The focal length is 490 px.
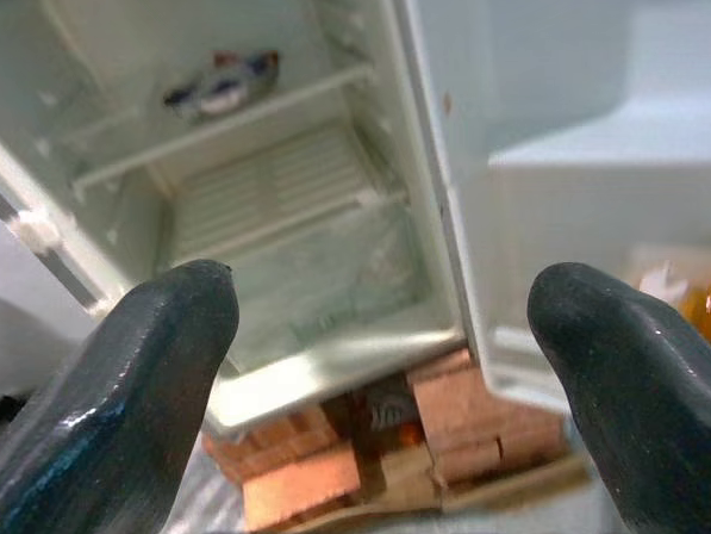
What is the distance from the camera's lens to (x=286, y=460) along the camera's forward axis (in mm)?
844

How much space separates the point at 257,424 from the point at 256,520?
173 millimetres

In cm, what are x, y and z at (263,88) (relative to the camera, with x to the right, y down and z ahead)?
(-10.7, -20.8, 56.5)

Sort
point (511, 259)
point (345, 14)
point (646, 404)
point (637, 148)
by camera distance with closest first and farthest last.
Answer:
point (646, 404) < point (637, 148) < point (511, 259) < point (345, 14)

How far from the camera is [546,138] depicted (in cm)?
39.6

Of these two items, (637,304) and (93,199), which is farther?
(93,199)

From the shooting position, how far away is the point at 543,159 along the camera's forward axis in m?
0.385

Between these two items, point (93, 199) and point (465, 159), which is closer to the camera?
point (465, 159)

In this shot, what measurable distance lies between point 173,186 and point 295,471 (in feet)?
1.747

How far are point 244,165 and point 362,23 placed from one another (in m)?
0.366

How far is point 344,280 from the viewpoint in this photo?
0.743 meters

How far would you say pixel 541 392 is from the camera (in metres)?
0.568

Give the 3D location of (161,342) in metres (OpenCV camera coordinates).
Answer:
(-0.027, 0.010, 0.068)

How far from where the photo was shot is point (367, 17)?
506mm

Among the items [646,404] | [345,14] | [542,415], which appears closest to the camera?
[646,404]

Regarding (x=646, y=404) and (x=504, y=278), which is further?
(x=504, y=278)

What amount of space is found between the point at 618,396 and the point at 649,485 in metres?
0.013

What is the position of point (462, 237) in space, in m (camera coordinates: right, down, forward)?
(0.100, -0.027, 0.453)

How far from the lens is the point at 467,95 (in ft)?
1.249

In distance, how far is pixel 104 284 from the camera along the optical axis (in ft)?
1.820

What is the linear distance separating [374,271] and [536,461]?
0.384m

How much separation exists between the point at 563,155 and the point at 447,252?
19.4 cm

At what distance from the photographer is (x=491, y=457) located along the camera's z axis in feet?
2.411
